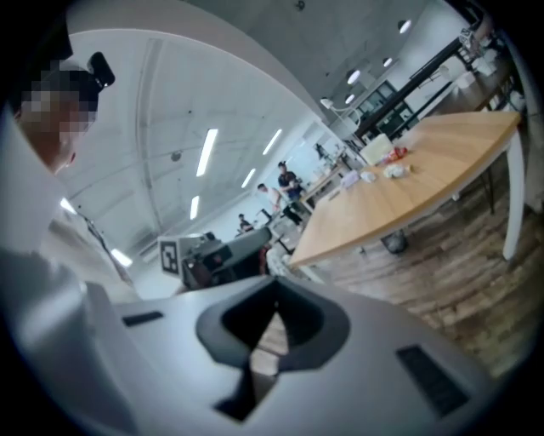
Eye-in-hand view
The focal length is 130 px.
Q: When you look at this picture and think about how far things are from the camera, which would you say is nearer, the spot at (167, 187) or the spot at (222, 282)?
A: spot at (222, 282)
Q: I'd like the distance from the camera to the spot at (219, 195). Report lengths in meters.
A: 5.90
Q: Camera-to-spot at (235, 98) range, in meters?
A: 2.55
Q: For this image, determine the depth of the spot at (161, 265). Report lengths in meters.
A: 0.17
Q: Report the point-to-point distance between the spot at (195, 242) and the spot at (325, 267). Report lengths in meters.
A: 1.64
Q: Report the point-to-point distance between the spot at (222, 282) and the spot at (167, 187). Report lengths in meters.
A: 4.25
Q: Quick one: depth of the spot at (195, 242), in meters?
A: 0.20
